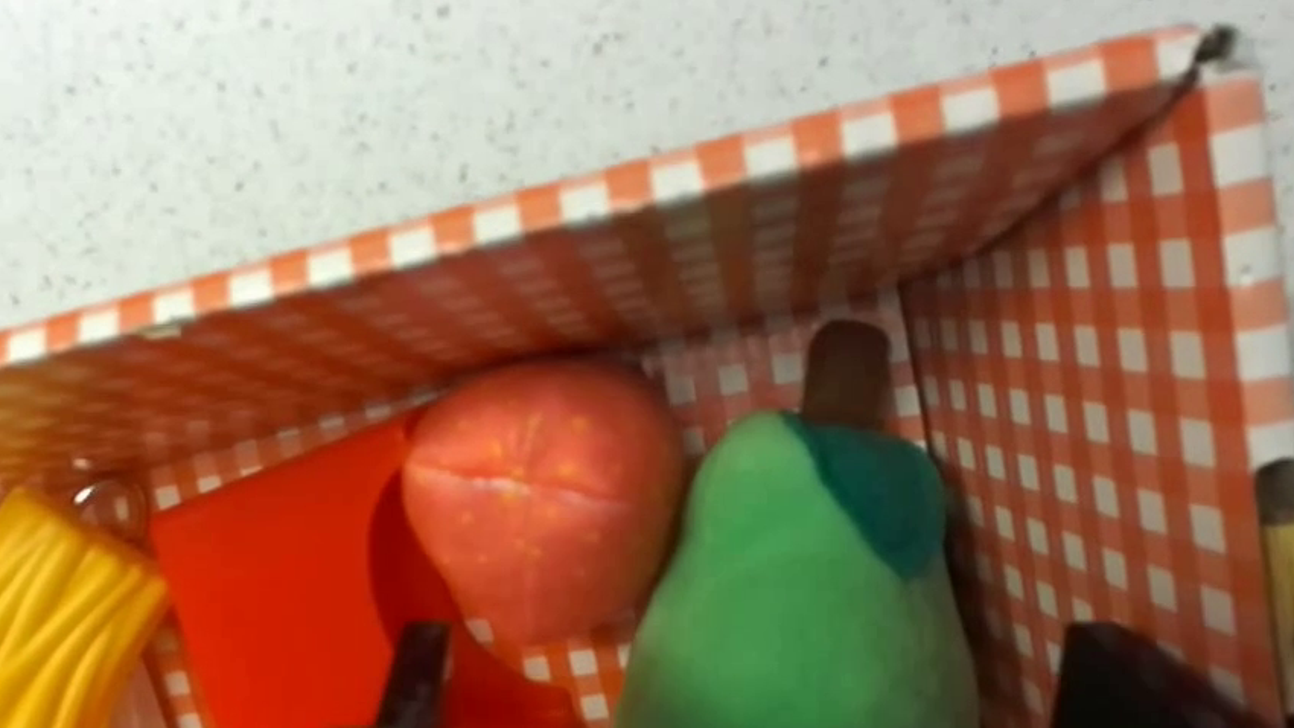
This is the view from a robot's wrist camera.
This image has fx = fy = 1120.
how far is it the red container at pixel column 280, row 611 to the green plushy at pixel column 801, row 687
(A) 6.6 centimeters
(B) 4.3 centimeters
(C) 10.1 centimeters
C
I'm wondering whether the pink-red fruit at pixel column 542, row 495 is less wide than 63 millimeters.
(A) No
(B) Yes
B
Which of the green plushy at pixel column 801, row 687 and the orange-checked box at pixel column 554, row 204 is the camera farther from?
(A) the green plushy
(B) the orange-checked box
A
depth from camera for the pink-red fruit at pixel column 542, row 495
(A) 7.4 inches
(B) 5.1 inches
A
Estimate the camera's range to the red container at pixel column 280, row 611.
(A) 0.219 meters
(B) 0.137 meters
A
